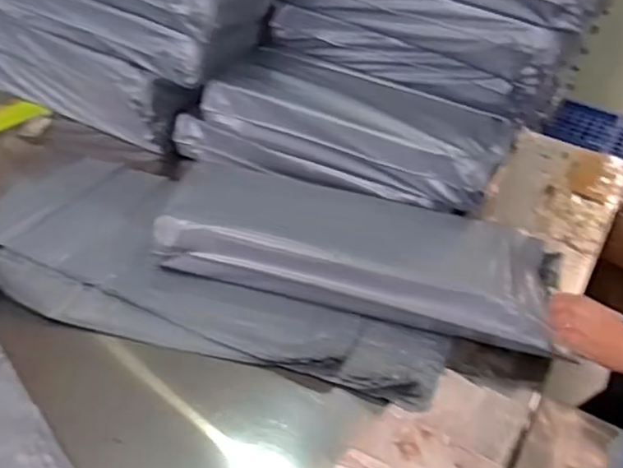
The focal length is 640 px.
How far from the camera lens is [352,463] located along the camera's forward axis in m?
0.906

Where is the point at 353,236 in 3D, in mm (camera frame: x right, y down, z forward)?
(78, 3, 1171)

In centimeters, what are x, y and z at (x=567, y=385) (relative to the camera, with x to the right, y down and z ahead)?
(48.8, 28.6, 123.3)

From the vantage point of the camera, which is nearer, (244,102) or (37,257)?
(37,257)

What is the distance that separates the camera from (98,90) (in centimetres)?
150.4

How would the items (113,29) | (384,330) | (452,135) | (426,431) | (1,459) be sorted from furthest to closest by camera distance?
(113,29) → (452,135) → (384,330) → (426,431) → (1,459)

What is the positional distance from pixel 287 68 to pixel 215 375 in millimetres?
758

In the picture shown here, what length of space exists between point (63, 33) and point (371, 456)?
1.152 meters

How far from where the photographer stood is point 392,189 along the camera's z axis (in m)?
1.281

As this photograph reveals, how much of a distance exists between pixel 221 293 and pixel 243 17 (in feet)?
2.149

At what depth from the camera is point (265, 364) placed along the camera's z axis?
1.027 metres

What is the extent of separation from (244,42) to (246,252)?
0.576m

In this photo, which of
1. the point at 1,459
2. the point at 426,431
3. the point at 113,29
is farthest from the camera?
the point at 113,29

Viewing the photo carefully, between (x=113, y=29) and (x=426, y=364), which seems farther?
(x=113, y=29)

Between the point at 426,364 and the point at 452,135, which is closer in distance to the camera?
the point at 426,364

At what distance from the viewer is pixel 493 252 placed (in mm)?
1151

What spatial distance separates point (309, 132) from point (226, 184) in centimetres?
22.0

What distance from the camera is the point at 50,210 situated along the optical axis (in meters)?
1.281

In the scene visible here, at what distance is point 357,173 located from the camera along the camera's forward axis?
1.319 m

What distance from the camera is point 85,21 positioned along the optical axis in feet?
4.655

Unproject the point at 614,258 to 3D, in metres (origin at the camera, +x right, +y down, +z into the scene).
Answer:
(0.727, 0.057, 1.548)

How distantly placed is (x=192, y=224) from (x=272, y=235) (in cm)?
14.2

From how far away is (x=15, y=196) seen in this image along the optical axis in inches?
51.64
